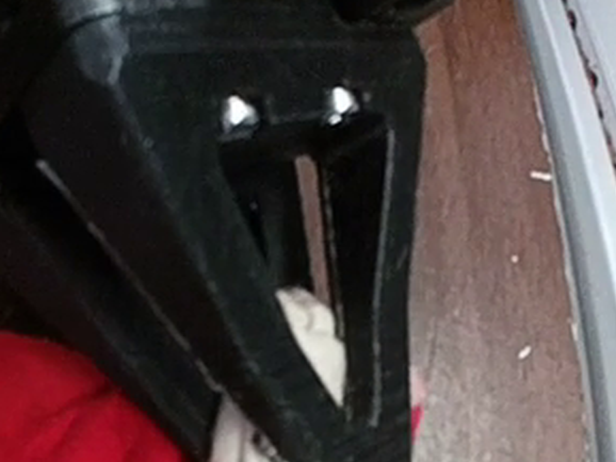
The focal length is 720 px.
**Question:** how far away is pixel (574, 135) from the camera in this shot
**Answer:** Approx. 20.7 cm.

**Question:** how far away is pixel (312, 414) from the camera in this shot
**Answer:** Approx. 9.7 cm.

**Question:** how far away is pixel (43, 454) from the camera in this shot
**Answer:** Approx. 11.4 cm.

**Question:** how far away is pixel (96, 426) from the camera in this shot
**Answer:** Approx. 11.6 cm.

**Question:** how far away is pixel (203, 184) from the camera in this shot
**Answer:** Approx. 8.5 cm.

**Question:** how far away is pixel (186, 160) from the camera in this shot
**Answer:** Approx. 8.3 cm.

